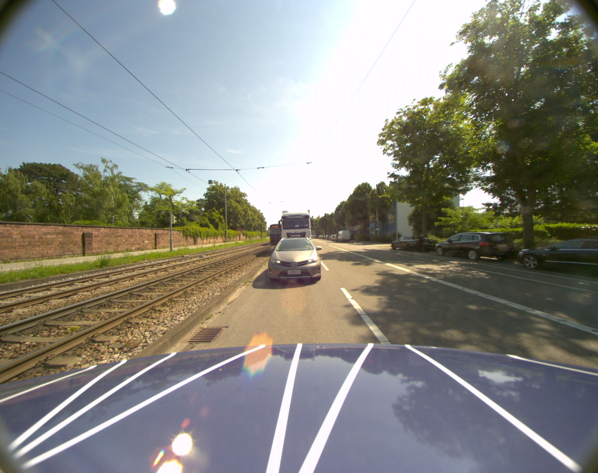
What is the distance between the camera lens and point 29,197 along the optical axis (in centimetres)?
3295

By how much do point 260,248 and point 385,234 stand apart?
77.6 feet

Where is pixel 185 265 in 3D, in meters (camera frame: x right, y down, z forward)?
(-6.27, 1.45, 11.46)

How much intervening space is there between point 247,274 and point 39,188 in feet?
151

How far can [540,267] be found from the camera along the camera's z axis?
8.58 meters

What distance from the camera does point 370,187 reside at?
4791cm

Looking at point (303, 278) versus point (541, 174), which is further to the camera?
point (541, 174)

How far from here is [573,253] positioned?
7.56 metres

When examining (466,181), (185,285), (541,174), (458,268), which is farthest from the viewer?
(466,181)

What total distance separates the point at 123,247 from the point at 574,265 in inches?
1026

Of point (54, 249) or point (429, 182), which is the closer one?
point (54, 249)

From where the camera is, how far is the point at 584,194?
23673mm

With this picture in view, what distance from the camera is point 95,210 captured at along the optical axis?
30.6 meters

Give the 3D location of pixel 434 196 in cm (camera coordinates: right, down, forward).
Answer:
(1436, -450, 2242)

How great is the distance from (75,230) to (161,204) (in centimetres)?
3649

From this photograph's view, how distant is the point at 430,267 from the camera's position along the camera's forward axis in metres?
9.98

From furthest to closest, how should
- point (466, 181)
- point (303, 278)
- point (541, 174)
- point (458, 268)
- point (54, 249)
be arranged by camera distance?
point (466, 181), point (54, 249), point (541, 174), point (458, 268), point (303, 278)

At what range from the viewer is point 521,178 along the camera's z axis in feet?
36.7

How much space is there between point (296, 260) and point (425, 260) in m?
10.2

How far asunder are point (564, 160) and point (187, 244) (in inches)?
1265

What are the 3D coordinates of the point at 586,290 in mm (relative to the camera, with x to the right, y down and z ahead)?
(8392, 1506, 6165)

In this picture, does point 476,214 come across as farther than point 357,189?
No

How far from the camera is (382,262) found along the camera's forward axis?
465 inches
